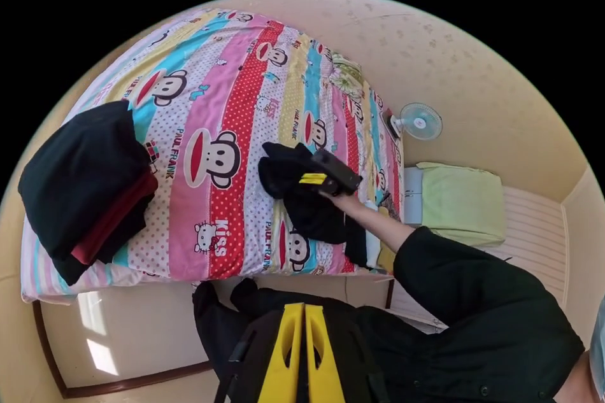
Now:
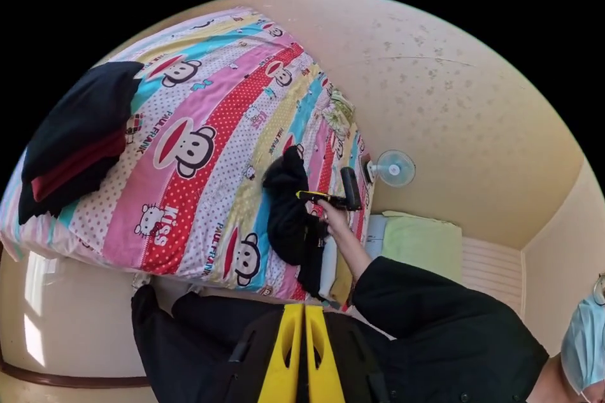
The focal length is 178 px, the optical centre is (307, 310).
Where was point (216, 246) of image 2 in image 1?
[270, 243]
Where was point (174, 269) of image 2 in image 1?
[237, 272]
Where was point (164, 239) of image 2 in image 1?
[223, 249]
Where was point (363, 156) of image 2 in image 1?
[385, 112]
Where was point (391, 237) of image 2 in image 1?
[429, 190]
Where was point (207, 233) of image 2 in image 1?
[259, 233]
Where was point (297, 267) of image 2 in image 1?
[343, 244]
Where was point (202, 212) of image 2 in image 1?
[250, 216]
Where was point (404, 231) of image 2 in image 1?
[442, 183]
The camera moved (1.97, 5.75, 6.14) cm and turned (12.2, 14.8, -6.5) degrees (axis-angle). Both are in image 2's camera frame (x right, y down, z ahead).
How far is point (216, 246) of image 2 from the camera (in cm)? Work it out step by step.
Match in image 1: (270, 243)
Lens distortion: too large to triangulate
Estimated depth ≈ 40.0 cm
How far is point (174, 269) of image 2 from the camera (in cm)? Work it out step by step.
Match in image 1: (237, 272)
Lens distortion: too large to triangulate
Estimated depth ≈ 34.2 cm
